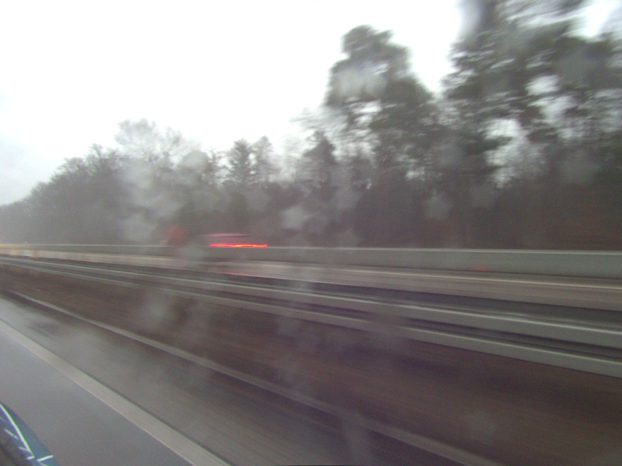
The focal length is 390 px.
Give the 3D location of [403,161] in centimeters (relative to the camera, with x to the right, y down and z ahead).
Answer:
(776, -583, 3214)

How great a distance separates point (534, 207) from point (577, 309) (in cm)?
2707

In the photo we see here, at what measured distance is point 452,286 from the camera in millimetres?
3400

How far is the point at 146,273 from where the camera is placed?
812cm

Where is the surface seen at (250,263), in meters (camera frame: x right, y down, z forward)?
(-0.84, 0.40, 5.37)

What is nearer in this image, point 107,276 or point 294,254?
point 294,254

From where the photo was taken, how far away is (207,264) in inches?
251

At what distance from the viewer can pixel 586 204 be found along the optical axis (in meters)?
22.9

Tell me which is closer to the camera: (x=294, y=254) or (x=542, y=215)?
(x=294, y=254)

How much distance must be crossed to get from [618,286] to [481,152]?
4655cm

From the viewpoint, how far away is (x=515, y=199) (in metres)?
28.9

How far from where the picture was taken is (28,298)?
9409 millimetres

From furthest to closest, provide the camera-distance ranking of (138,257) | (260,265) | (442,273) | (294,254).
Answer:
(138,257) → (260,265) → (294,254) → (442,273)

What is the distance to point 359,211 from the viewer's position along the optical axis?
167 inches

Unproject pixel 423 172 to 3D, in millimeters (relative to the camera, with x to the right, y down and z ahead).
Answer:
(11944, -6216, 40542)

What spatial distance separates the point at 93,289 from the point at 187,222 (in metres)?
42.4

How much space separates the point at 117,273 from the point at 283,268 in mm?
4731

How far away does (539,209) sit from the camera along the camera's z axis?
27.5 meters

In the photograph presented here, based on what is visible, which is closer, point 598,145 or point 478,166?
point 598,145

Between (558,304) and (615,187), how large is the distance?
24232 mm

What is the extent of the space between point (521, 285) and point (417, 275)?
3.11 ft

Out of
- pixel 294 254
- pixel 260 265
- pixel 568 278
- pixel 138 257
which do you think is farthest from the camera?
pixel 138 257

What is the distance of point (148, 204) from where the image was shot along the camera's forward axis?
234 ft
